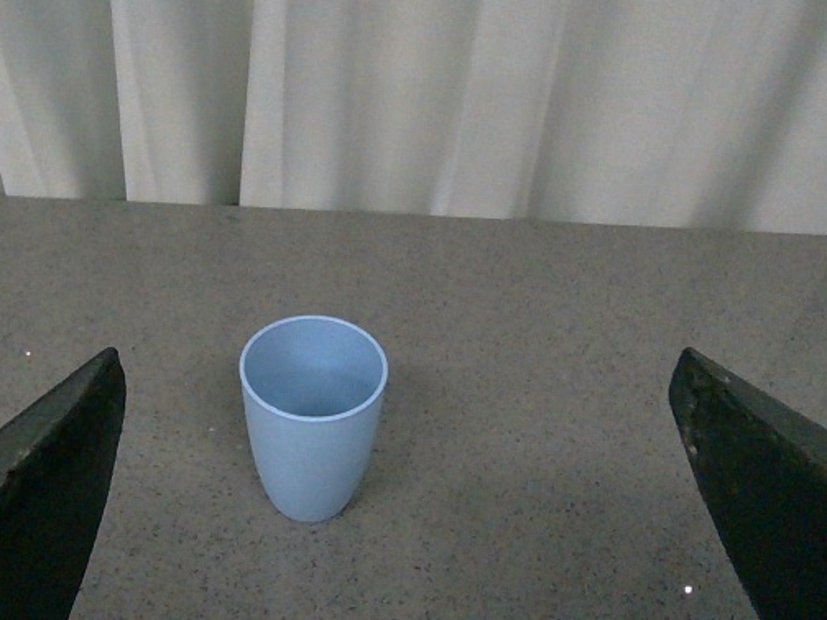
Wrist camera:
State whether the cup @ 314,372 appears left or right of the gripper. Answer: left
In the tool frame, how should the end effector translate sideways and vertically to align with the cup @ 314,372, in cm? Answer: 1.7 cm left / 19.9 cm down
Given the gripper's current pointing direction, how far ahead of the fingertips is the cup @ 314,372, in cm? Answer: around 22.3 cm
